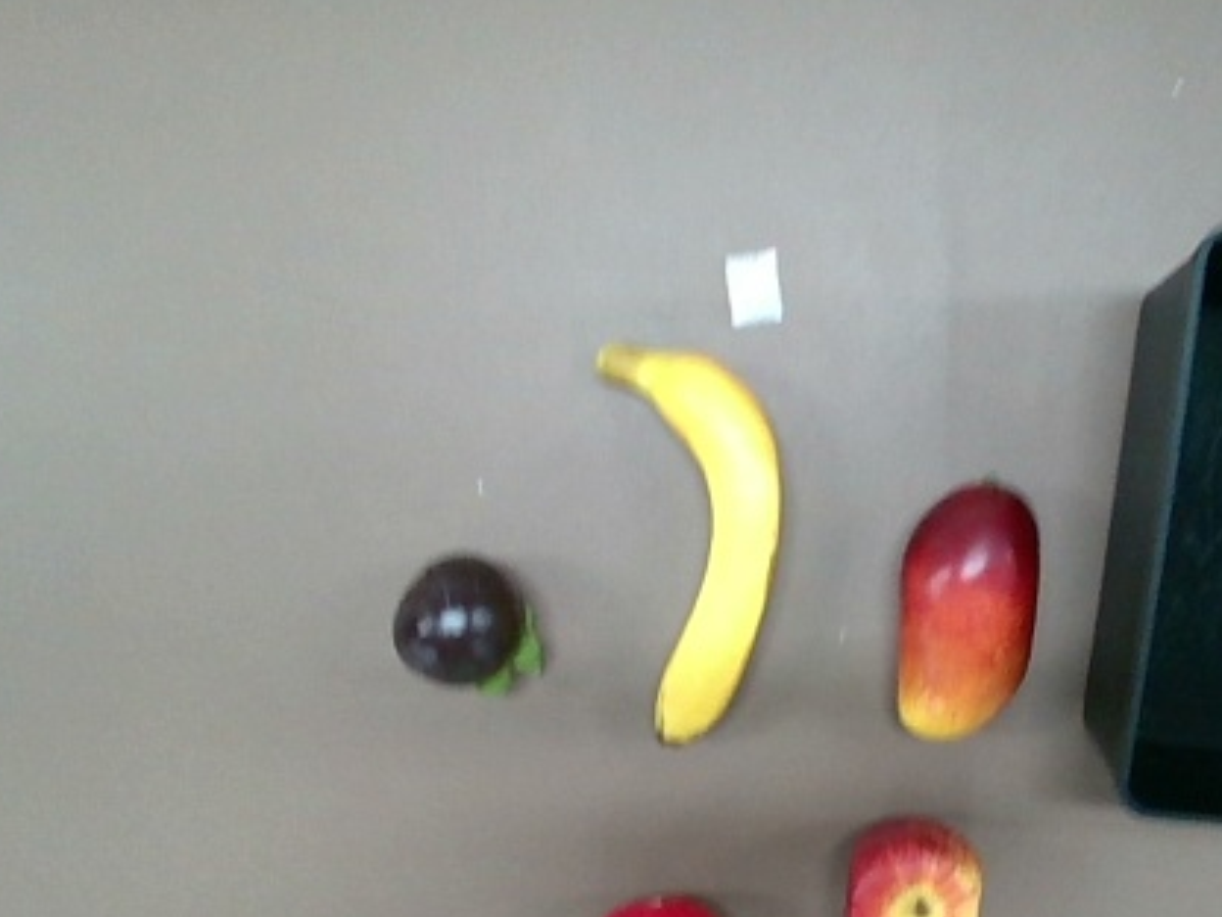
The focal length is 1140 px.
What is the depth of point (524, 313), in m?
0.542
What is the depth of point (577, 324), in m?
0.542
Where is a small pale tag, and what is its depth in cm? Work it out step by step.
Pixel: (756, 286)
Opposite edges: (749, 253), (758, 326)
Size in pixels = sqrt((758 - 749)^2 + (326 - 253)^2) = 74 px
Physical size: about 3.4 cm
Depth = focal length * physical size / size in pixels = 1140 * 3.4 / 74 = 52.4 cm
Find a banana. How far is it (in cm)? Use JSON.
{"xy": [727, 559], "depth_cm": 52.4}
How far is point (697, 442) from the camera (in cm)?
52.0
